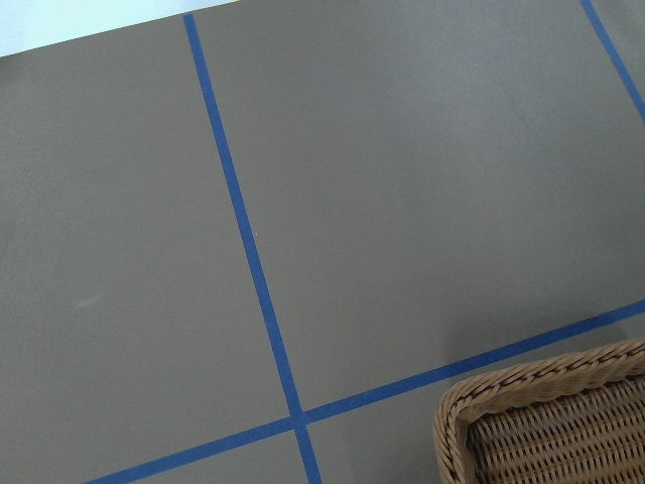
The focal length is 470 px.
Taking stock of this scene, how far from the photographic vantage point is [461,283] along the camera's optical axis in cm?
41.5

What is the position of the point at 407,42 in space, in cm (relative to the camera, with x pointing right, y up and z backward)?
(8.6, 20.4, -47.3)

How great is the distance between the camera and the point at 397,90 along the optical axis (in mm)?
460

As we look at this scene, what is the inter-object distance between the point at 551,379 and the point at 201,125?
1.207ft

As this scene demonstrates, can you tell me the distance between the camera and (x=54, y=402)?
1.254 feet

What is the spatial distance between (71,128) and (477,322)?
41.4 cm

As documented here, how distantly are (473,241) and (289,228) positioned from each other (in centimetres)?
16.7

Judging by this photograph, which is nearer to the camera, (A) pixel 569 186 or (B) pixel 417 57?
(A) pixel 569 186

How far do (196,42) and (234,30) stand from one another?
1.58 inches

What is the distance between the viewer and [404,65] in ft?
1.533

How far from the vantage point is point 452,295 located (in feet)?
1.352

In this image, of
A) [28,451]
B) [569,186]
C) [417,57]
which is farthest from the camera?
[417,57]

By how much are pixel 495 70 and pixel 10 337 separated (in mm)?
510

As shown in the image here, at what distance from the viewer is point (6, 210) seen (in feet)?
1.380

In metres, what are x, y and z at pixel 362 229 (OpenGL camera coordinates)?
(0.036, 0.013, -0.425)

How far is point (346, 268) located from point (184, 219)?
15.2 centimetres

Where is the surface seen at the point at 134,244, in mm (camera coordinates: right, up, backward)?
(-167, 0, -416)

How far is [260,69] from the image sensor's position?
46.2cm

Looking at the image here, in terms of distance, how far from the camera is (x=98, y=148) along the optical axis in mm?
437

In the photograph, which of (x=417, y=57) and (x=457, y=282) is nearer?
(x=457, y=282)

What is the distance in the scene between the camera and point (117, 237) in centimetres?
41.7

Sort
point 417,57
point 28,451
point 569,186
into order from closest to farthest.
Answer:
point 28,451 → point 569,186 → point 417,57

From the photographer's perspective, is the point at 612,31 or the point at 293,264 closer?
the point at 293,264
